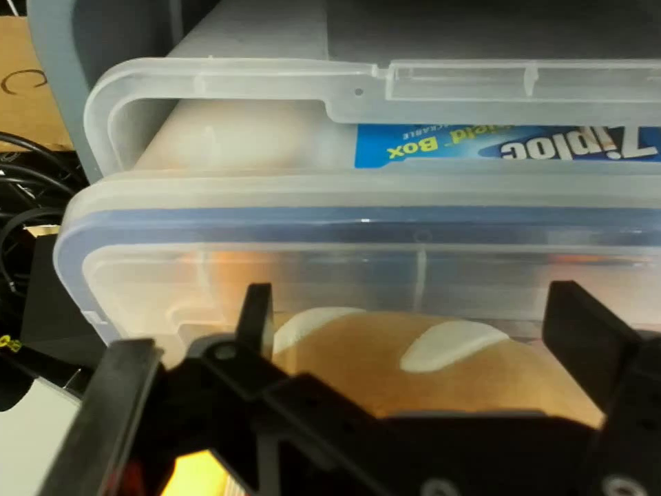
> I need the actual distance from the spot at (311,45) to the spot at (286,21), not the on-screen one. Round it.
Around 4 centimetres
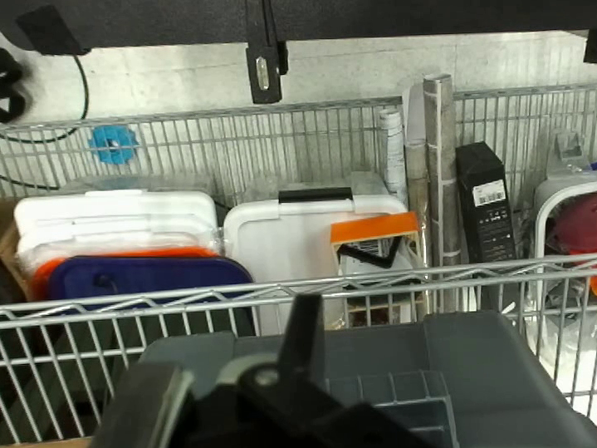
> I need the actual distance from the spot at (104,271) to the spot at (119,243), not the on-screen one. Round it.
Around 5 centimetres
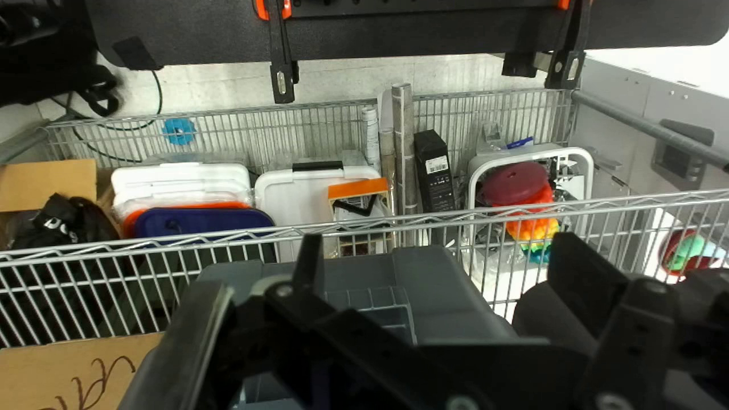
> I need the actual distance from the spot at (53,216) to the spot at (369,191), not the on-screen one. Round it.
Around 65 centimetres
